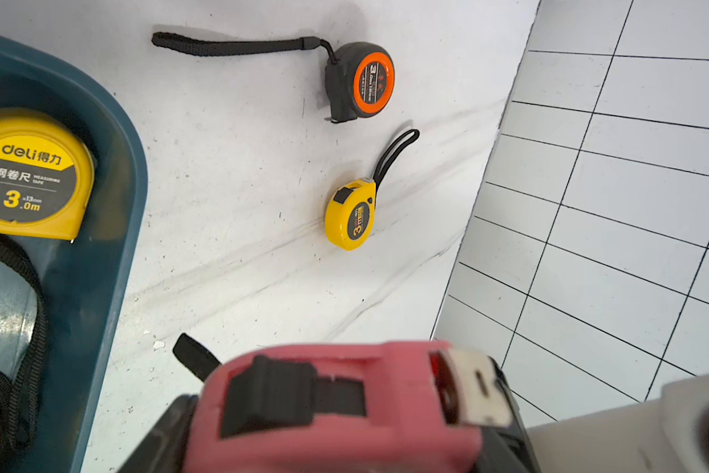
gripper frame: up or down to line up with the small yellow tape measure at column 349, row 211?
down

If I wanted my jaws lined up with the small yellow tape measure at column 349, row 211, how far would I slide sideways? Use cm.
4.0 centimetres to the right

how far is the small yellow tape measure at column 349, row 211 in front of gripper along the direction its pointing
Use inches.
roughly 9.5 inches

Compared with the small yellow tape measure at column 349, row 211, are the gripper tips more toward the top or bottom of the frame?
bottom

